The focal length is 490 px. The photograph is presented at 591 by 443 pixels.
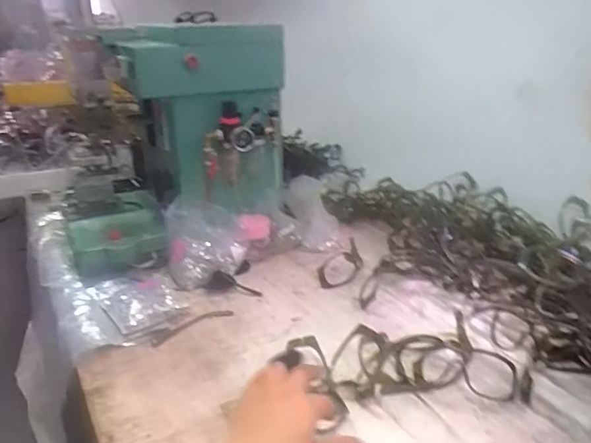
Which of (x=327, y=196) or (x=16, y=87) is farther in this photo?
(x=16, y=87)

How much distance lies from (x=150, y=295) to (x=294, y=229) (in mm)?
315

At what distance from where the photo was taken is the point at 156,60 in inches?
32.90

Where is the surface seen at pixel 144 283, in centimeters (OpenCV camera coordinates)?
(-24.7, 10.2, 80.5)

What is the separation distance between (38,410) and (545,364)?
91.1 centimetres

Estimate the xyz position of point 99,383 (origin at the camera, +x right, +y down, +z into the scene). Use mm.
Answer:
(-251, 207, 629)

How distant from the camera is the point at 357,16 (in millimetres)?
1233

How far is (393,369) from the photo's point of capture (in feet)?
2.078

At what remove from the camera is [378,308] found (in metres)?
0.766

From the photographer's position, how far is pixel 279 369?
45.3cm

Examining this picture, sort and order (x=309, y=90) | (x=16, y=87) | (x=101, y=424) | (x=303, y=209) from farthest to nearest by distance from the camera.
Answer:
1. (x=309, y=90)
2. (x=16, y=87)
3. (x=303, y=209)
4. (x=101, y=424)

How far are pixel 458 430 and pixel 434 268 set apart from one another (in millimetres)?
313

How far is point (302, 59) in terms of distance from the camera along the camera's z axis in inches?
49.23

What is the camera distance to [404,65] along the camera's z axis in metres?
1.448

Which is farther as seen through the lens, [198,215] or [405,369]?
[198,215]

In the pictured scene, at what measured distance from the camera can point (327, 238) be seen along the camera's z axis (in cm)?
96.5

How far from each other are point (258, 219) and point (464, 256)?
0.378 m

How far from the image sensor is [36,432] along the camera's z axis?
0.989m

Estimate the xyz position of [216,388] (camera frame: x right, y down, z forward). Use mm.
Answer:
(-100, 211, 621)

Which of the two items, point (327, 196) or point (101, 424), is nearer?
point (101, 424)

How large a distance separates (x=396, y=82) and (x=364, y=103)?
0.366 ft

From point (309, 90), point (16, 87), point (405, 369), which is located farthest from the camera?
point (309, 90)

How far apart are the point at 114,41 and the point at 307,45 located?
51.8cm
